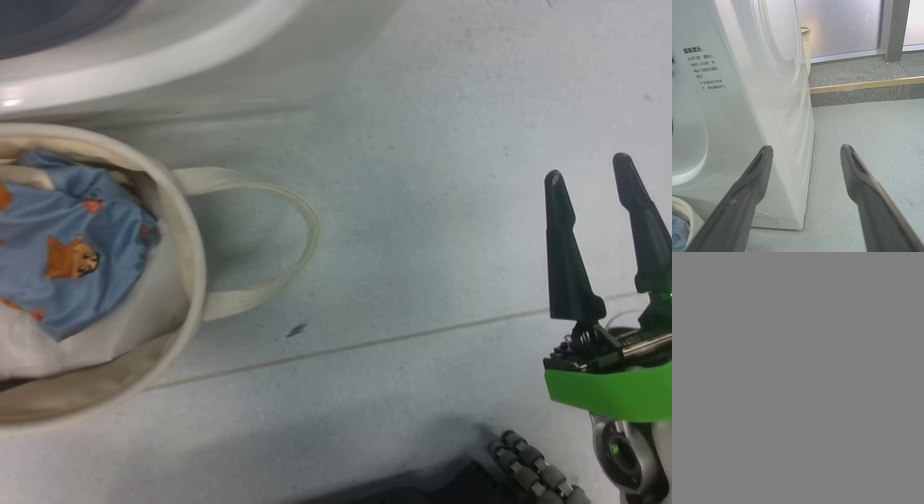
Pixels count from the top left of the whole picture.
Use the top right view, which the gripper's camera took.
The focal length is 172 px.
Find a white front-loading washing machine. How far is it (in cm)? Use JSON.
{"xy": [751, 105], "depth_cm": 21.2}
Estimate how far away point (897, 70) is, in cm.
89.8
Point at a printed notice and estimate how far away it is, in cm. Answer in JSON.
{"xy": [704, 68], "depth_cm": 18.4}
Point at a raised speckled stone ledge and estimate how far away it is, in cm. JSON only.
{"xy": [898, 94], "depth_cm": 86.9}
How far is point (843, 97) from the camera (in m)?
0.907
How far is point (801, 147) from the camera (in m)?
0.468
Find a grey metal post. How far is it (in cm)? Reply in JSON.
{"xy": [893, 28], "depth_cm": 88.4}
